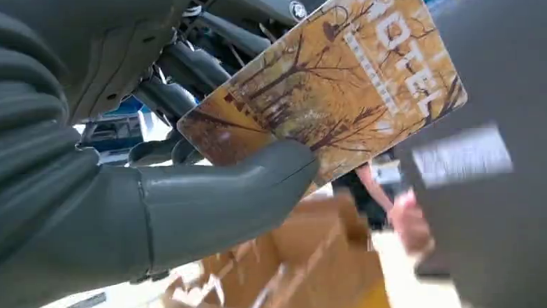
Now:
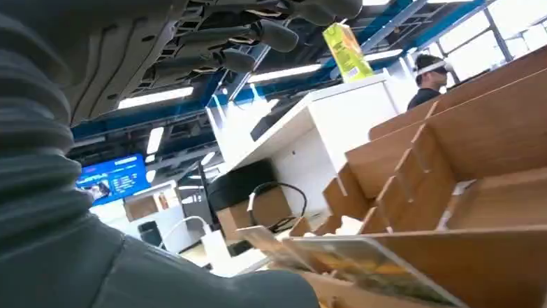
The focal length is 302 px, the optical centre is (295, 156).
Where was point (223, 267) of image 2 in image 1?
[117, 296]
